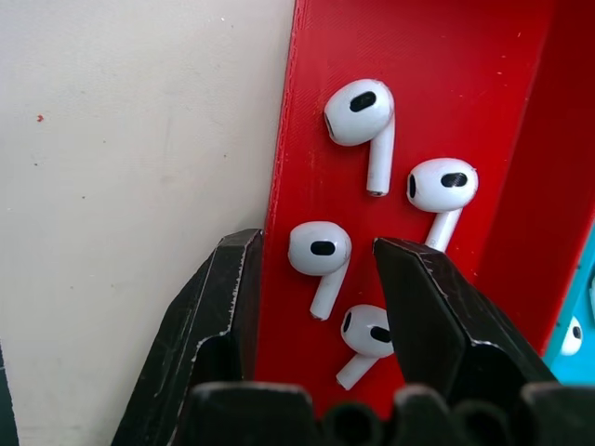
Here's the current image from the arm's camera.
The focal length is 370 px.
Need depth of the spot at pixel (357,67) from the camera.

That's 0.098 meters.

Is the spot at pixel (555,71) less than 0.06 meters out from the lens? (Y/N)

N

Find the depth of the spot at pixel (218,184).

0.104 meters, roughly.

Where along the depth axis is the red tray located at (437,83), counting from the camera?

Roughly 0.102 meters.

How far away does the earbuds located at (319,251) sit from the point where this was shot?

Its depth is about 0.098 meters.

